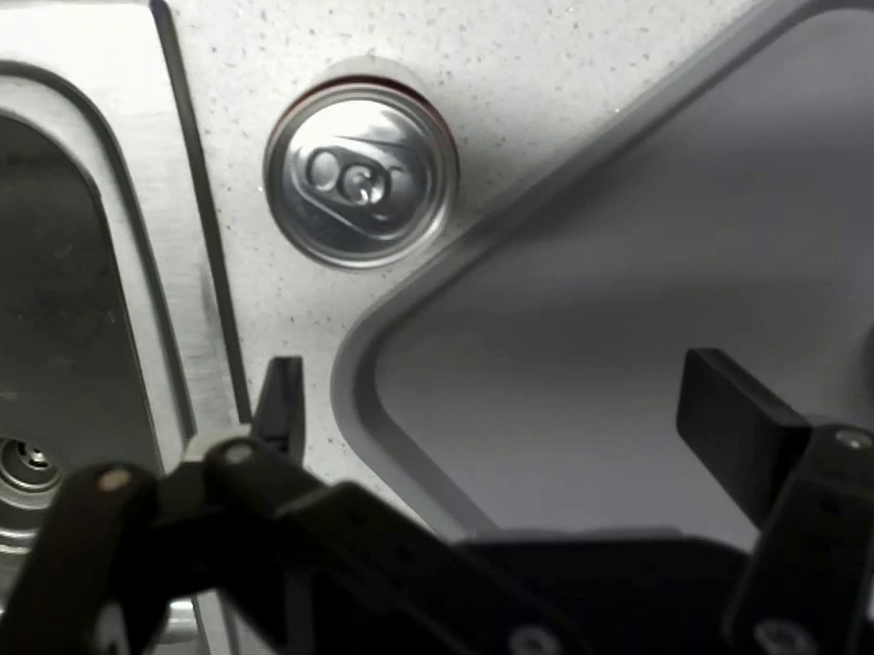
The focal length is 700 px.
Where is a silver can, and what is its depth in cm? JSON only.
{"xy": [360, 152], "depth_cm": 19.2}
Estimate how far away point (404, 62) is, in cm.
28.3
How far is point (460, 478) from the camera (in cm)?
35.6
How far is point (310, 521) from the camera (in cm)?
9.1
